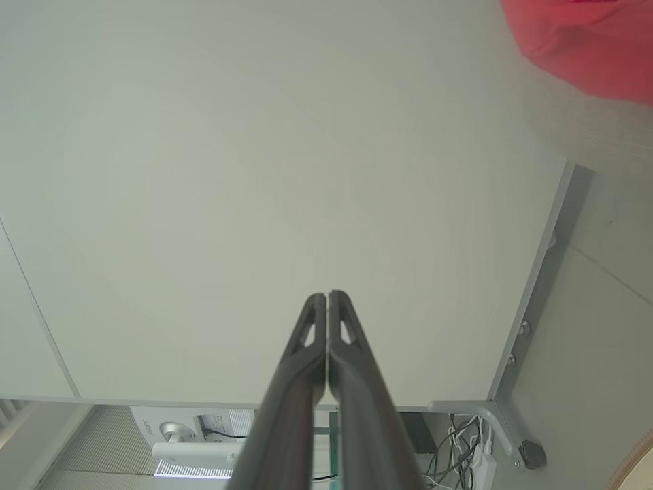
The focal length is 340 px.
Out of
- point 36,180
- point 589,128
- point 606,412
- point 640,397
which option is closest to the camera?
point 589,128

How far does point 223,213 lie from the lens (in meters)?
0.701

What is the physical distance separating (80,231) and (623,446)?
114.3cm

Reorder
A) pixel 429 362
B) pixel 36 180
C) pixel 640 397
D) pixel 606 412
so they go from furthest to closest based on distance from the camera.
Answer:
pixel 429 362 → pixel 36 180 → pixel 606 412 → pixel 640 397

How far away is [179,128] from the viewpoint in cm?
63.8

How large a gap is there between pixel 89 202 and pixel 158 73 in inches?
11.90

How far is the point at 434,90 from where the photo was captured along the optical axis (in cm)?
61.4

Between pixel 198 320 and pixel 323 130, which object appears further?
pixel 198 320

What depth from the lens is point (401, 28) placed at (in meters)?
0.579

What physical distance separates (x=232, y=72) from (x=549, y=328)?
877mm

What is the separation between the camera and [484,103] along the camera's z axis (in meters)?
0.620

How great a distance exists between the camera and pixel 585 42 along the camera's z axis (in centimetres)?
15.1

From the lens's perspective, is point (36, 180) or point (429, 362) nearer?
point (36, 180)

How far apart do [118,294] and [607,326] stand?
1039mm

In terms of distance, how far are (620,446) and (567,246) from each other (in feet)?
1.330

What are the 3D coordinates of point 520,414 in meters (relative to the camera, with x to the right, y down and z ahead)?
(0.532, 0.466, 0.873)

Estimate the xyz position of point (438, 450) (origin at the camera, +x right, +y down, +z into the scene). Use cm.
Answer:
(52.6, 96.3, 148.6)

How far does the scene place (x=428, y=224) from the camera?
2.323ft

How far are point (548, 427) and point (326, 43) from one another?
95.5 cm

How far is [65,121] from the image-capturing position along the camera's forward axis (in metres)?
0.631

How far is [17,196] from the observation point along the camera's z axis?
2.244ft

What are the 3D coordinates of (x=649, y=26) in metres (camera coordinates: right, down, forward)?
(0.125, -0.085, 0.129)

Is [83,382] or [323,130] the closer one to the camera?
[323,130]
